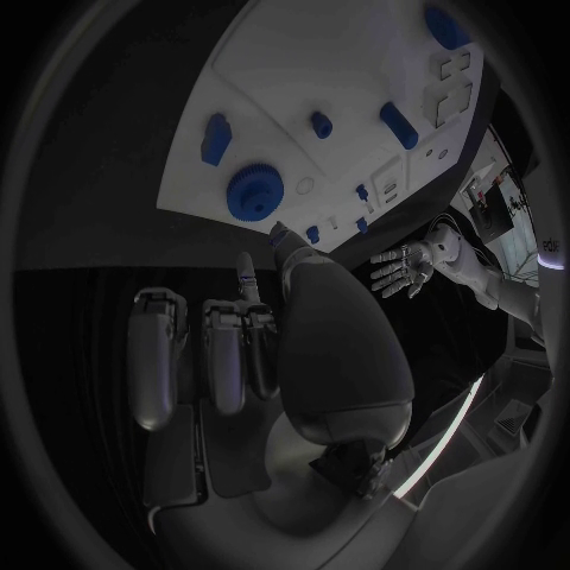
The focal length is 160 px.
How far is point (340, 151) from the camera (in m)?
0.129
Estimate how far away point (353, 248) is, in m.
0.476
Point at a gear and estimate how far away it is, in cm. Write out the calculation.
Location: (255, 191)
Edges: (254, 164), (254, 221)
Apparent size = 221 - 164 = 57 px
Physical size ≈ 5.3 cm
Depth = focal length × physical size / apparent size = 160 × 5.3 / 57 = 14.9 cm
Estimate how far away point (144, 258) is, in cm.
17.3
